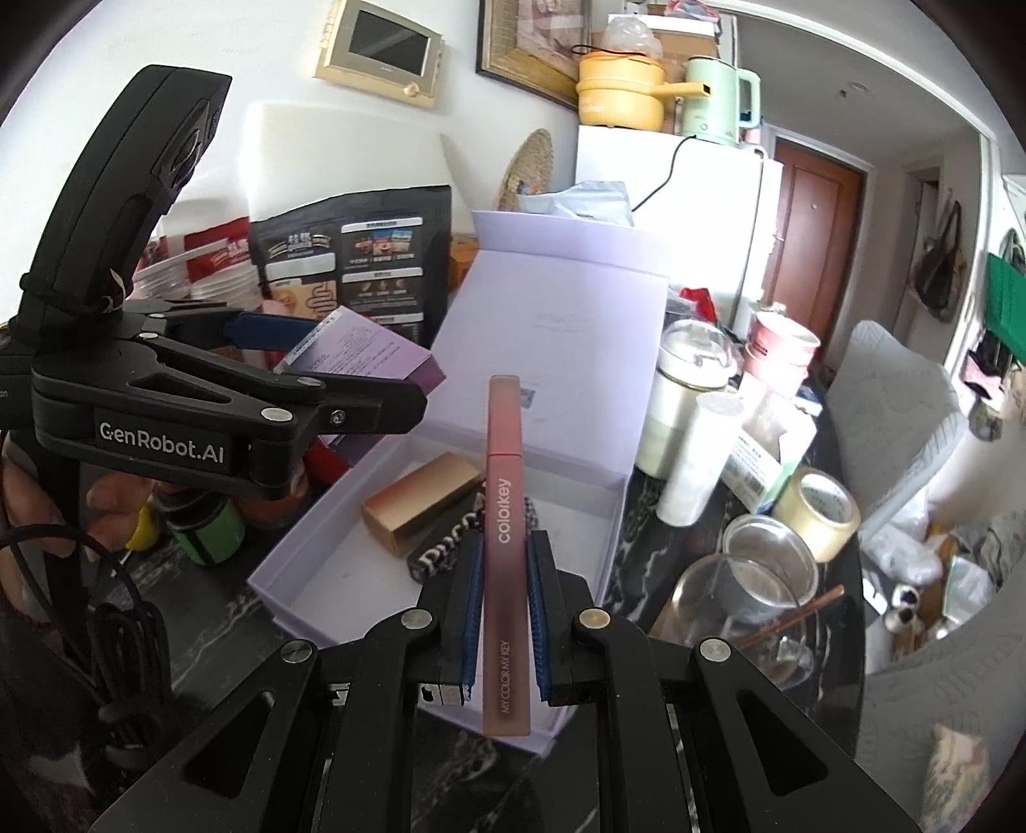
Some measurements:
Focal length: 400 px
To get to the white fridge at pixel (674, 212), what vertical direction in the photo does the open lavender gift box at pixel (308, 577) need to move in?
Answer:
up
I need the long pink Colorkey box at pixel (504, 513) at the white fridge at pixel (674, 212). Do I move it left or right in the picture?
Answer:
right
Left or right: which way does the white fridge at pixel (674, 212) travel to reach the gold box at pixel (420, 507) in this shot?
Answer:
left
Is the white fridge at pixel (674, 212) farther from or closer to the camera than the open lavender gift box at pixel (308, 577)? State which.
Answer:
farther
The gold box at pixel (420, 507) is the goal; which way does the white fridge at pixel (674, 212) move relative to the camera: farther or closer?
Answer:
closer
Would moving the open lavender gift box at pixel (308, 577) left or right bring it to the horizontal centre of the image?
Answer:
right
If the white fridge at pixel (674, 212) were pushed to the long pink Colorkey box at pixel (504, 513), would it move closer to the viewer or farther from the viewer?
Answer:
closer
Relative to where the white fridge at pixel (674, 212) is in the frame, is the gold box at pixel (420, 507) up or down?
Answer:
down
